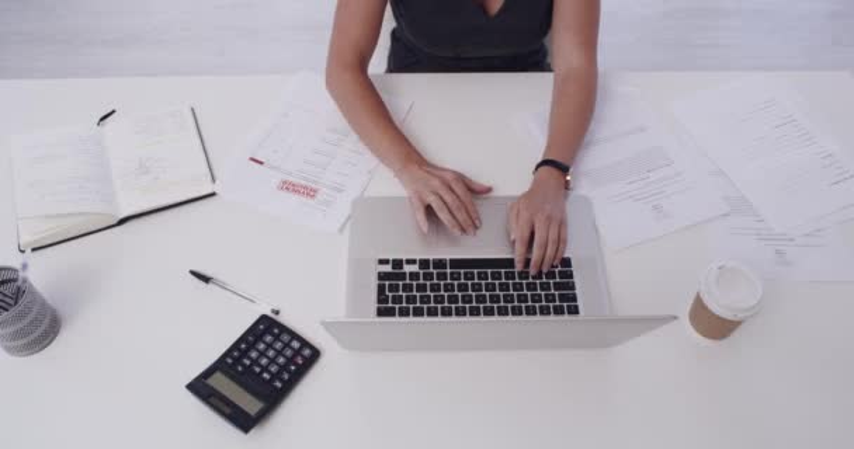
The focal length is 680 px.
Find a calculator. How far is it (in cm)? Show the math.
Location: (254, 372)
Edges: (211, 407), (301, 337)
Apparent size = √((301 - 211)² + (407 - 337)²) = 114 px
Physical size ≈ 13.7 cm
Distance = focal length · physical size / apparent size = 680 · 13.7 / 114 = 81.7 cm
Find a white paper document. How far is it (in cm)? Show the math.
Location: (635, 173)
Edges: (547, 111), (686, 226)
Apparent size = √((686 - 547)² + (226 - 111)²) = 180 px
Physical size ≈ 26.2 cm
Distance = focal length · physical size / apparent size = 680 · 26.2 / 180 = 99.0 cm
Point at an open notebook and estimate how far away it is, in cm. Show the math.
Location: (106, 174)
Edges: (16, 199), (202, 146)
Apparent size = √((202 - 16)² + (199 - 146)²) = 193 px
Physical size ≈ 28.3 cm
Distance = focal length · physical size / apparent size = 680 · 28.3 / 193 = 99.7 cm
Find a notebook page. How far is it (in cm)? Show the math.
Location: (156, 160)
Edges: (107, 122), (201, 195)
Apparent size = √((201 - 107)² + (195 - 122)²) = 119 px
Physical size ≈ 17.7 cm
Distance = focal length · physical size / apparent size = 680 · 17.7 / 119 = 101.1 cm
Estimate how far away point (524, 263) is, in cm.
88.3
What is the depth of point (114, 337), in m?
0.86
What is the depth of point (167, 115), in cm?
107.7
